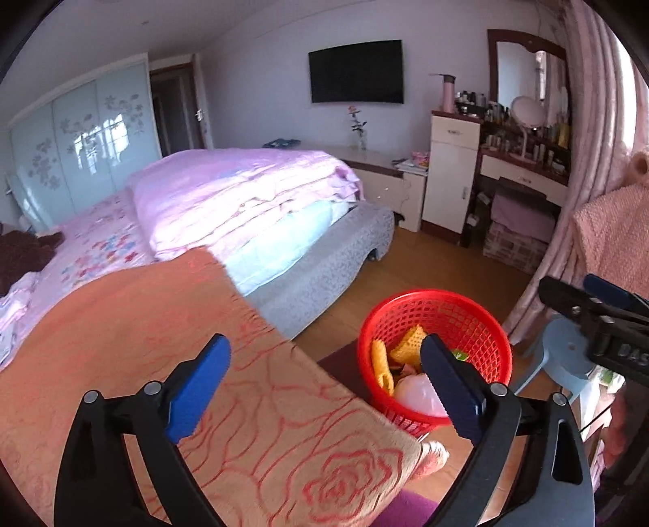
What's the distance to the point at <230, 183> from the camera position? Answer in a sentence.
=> In this image, the depth of the point at <230, 183> is roughly 28.9 in.
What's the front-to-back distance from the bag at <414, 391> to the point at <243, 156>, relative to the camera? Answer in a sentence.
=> From the viewpoint, the point at <243, 156> is farther than the bag at <414, 391> by approximately 33.6 in.
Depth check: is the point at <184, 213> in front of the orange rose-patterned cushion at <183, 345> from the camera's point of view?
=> No
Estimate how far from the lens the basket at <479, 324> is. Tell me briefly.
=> The basket at <479, 324> sits 12.2 in from the camera.
